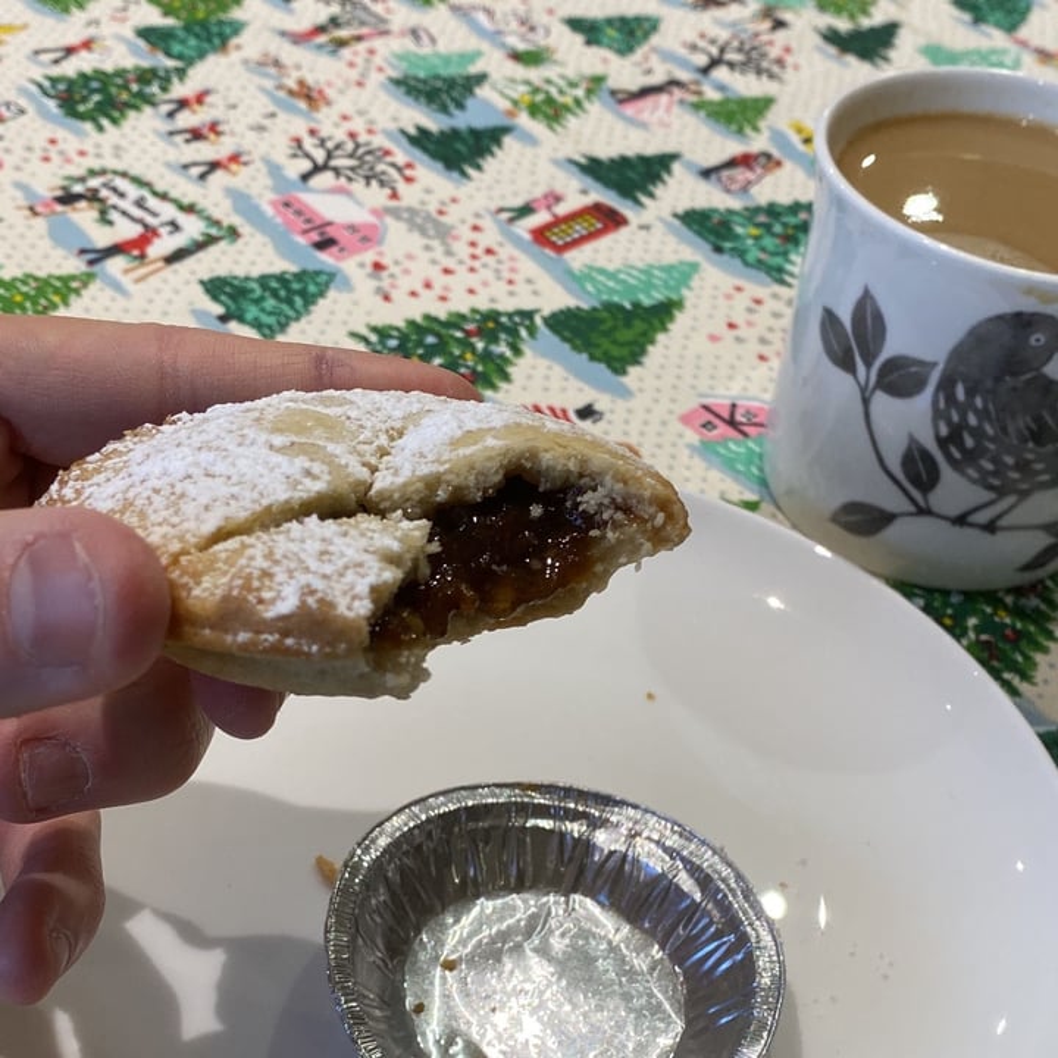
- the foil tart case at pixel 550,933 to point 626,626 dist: 5.0 centimetres.
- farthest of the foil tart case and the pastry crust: The foil tart case.
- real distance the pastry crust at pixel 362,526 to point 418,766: 6.8 centimetres.
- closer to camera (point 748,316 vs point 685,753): Point 685,753.
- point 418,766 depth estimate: 25.4 centimetres.
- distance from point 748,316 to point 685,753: 10.7 centimetres.
